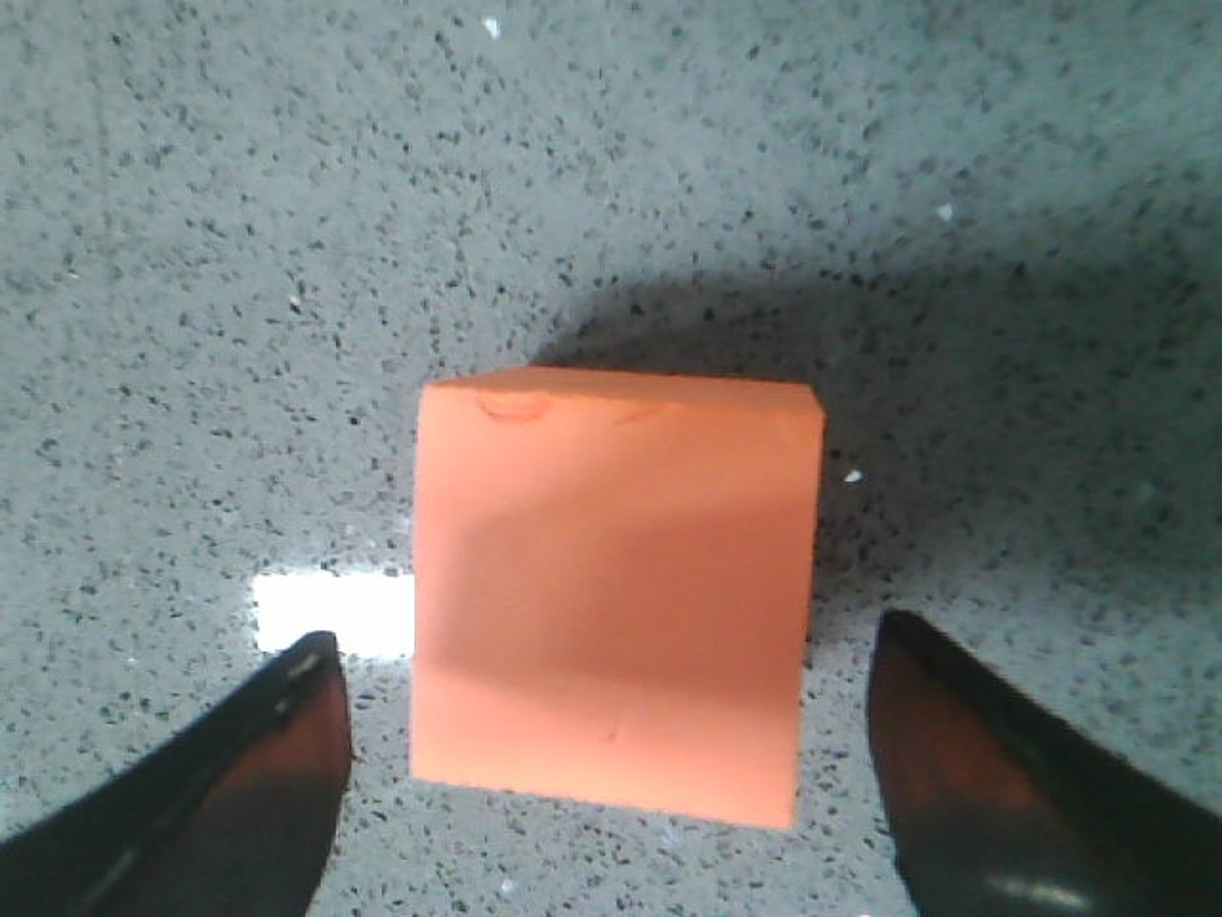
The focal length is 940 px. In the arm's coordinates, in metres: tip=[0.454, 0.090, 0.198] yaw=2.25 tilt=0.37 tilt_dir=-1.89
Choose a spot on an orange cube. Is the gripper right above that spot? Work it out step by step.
Orange cube: at (617, 520)
Going straight down, the gripper lands at: (659, 644)
Error right in the picture: about -0.006 m
Error up in the picture: about 0.018 m
Picture right, in the arm's axes = (cos(yaw), sin(yaw)) = (cos(2.25), sin(2.25)) = (-0.628, 0.778)
Picture up, in the arm's axes = (-sin(yaw), cos(yaw)) = (-0.778, -0.628)
Move = error right * picture right + error up * picture up = -0.006 * (-0.628, 0.778) + 0.018 * (-0.778, -0.628) = (-0.010, -0.016) m
New position = tip + move = (0.454, 0.090) + (-0.010, -0.016) = (0.444, 0.074) m
Length of the move = sqrt((-0.010)^2 + (-0.016)^2) = 0.019 m
Lined up (within 0.02 m)? 0.019 < 0.02, so yes
